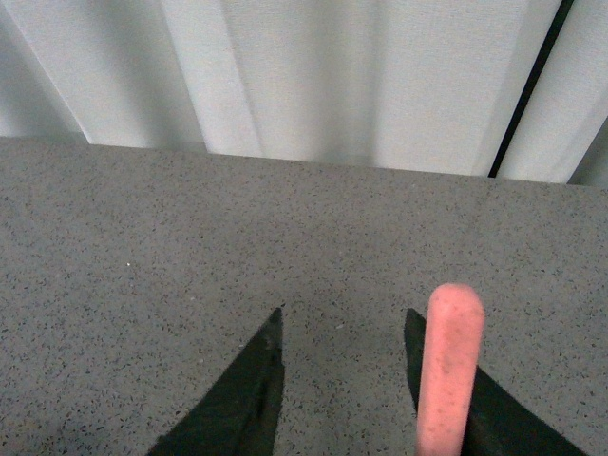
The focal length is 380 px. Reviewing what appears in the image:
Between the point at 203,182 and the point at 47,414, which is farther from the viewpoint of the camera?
the point at 203,182

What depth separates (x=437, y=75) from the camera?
30.0 centimetres

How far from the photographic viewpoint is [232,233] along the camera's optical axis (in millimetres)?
335

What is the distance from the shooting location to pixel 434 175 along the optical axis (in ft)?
1.21

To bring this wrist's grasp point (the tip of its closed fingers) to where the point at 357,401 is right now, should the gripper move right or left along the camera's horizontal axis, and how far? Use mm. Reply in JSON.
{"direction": "right", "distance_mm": 26}

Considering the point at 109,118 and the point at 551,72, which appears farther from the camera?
the point at 109,118

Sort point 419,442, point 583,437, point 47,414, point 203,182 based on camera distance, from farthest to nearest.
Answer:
1. point 203,182
2. point 47,414
3. point 583,437
4. point 419,442

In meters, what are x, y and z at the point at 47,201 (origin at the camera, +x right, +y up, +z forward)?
(-0.260, 0.031, 0.377)

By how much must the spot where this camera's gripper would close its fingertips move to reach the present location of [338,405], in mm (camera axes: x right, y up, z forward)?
(13, -86, 138)

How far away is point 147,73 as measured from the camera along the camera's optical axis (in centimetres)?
38.7

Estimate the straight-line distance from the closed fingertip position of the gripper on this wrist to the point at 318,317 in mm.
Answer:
182

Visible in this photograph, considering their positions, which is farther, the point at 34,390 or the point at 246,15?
the point at 246,15

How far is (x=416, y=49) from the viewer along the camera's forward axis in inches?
11.39

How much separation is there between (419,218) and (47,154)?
16.36 inches

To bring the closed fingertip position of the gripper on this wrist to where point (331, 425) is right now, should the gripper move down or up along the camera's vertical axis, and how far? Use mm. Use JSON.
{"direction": "down", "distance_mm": 96}

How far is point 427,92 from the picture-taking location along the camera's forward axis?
315 millimetres

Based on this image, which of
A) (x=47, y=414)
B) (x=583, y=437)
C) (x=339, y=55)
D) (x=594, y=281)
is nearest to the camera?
(x=583, y=437)

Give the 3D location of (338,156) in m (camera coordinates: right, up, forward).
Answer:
(0.037, 0.083, 0.410)

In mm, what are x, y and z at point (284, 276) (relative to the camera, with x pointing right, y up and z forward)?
(-16, -35, 302)

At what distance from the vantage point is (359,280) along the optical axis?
0.972ft

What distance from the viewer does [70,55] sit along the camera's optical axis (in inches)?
13.92

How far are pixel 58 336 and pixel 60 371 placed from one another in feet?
0.10

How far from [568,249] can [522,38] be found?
16.7cm

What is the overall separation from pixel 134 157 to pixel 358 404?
343 millimetres

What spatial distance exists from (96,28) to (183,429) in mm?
388

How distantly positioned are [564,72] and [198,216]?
323mm

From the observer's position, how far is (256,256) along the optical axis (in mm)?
317
